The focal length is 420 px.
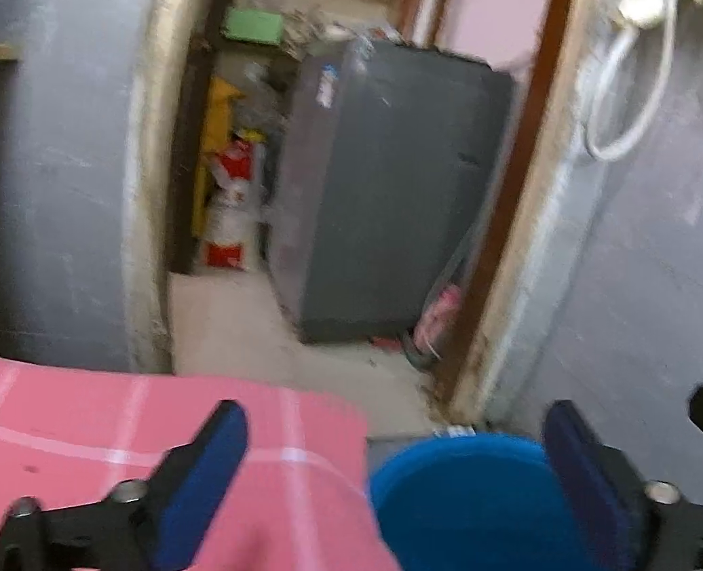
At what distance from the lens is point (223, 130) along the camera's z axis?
53.93 inches

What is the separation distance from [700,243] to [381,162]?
730 mm

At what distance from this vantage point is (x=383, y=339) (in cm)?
125.2

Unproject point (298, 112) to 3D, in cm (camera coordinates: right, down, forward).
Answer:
(-17.1, -53.0, 119.7)

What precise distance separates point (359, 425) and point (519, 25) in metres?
1.226

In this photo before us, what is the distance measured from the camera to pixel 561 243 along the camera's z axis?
30.27 inches

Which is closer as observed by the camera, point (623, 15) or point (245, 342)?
point (623, 15)

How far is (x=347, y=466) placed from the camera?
23.3 centimetres

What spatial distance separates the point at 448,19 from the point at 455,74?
2.414ft

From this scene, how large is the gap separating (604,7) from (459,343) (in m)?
0.811

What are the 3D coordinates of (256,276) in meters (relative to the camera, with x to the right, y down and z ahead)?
(-0.350, -0.034, 1.514)

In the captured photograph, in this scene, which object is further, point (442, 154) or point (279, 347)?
point (279, 347)

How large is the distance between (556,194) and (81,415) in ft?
2.625

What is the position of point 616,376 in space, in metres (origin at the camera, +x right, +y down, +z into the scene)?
(0.500, 0.174, 0.663)

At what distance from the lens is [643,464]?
1.858 feet

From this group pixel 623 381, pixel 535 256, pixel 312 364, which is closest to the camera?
pixel 623 381

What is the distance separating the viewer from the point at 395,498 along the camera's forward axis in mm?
333

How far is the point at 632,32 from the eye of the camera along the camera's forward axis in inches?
18.73

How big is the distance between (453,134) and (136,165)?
78.4cm

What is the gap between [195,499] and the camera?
0.079 m

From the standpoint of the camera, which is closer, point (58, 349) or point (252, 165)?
point (58, 349)

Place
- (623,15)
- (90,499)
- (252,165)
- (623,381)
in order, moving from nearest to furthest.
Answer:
(90,499)
(623,15)
(623,381)
(252,165)

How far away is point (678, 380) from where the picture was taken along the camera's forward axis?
1.730ft
